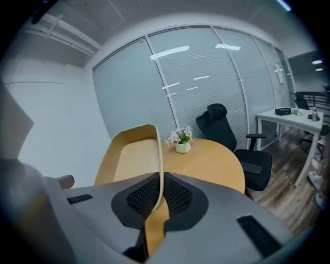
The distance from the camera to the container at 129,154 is 0.160 m.
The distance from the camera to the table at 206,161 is 0.400 m.
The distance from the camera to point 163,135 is 1.025 m.
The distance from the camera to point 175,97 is 0.896 m.
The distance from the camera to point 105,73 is 0.857 m.
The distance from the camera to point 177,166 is 0.450 m.
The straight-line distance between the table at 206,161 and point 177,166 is 0.176 m.
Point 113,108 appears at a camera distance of 0.984 m.
